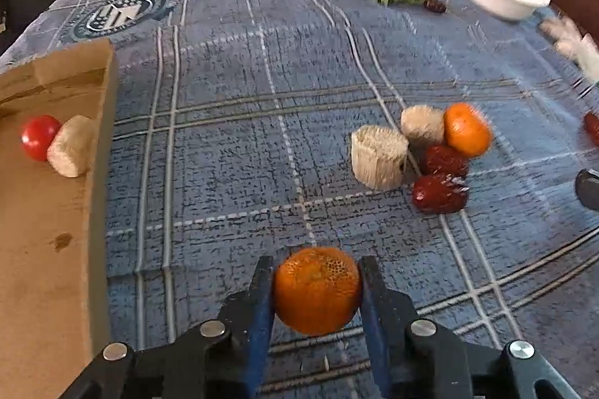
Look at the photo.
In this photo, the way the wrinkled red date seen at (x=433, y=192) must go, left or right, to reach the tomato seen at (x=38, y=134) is left.
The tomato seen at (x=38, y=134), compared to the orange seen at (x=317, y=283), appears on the left side in the image.
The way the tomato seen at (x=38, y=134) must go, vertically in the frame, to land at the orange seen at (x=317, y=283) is down.
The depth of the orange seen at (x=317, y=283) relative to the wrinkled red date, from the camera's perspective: closer.
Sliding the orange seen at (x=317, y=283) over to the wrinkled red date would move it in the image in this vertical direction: up.
